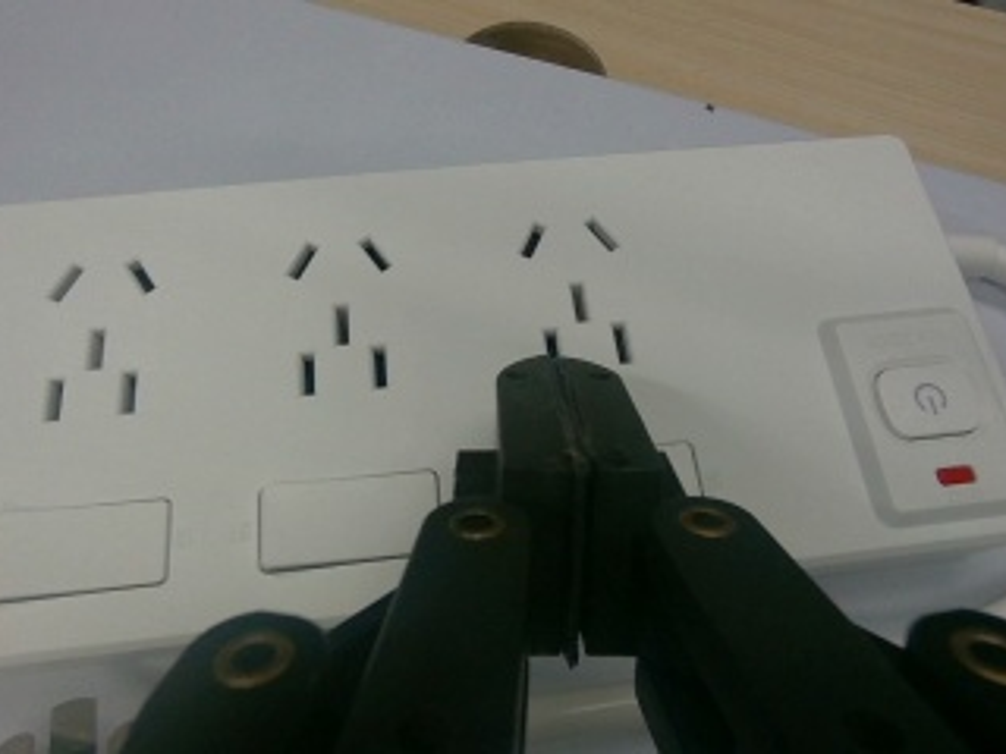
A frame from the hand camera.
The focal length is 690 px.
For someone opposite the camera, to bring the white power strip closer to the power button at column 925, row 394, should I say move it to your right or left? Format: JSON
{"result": "left"}
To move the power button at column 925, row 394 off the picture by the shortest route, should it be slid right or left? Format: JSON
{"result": "right"}
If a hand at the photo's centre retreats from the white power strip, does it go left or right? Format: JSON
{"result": "right"}
